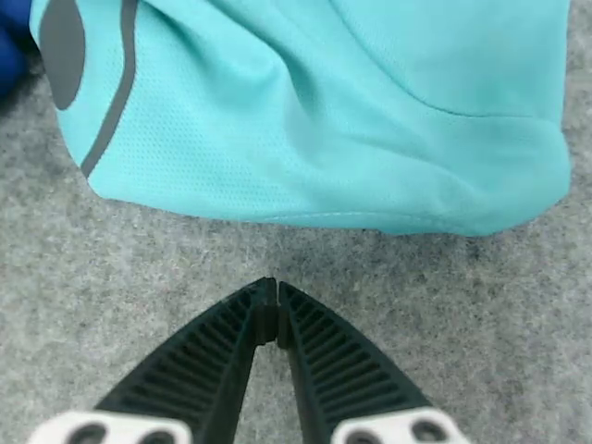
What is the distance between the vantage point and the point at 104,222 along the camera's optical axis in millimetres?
141

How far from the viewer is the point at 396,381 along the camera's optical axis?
0.288 feet

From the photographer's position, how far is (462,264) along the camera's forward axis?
140mm

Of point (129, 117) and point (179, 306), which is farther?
point (179, 306)

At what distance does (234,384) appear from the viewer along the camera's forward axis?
0.298ft

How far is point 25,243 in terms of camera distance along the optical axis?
14.0 centimetres

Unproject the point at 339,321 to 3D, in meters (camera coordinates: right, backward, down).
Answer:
(0.009, -0.108, 0.026)

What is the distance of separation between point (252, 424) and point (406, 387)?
68mm

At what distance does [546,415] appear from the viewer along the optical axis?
0.14 metres

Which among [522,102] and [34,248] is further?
[34,248]

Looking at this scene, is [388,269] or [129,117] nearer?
[129,117]

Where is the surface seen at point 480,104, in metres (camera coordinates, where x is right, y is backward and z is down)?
(0.050, -0.120, -0.034)

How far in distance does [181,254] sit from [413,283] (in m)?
0.08

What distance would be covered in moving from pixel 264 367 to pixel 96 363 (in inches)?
2.14

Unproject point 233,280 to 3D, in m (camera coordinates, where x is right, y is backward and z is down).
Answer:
(-0.024, -0.139, 0.019)

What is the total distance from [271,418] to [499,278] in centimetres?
8.8

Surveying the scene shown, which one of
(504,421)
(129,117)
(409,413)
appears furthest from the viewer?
(504,421)

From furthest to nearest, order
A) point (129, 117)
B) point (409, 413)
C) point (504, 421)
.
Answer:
point (504, 421) → point (129, 117) → point (409, 413)

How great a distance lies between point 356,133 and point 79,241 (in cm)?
9.8

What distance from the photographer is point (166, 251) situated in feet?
0.46

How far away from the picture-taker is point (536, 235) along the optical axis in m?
0.14

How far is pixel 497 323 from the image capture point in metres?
0.14
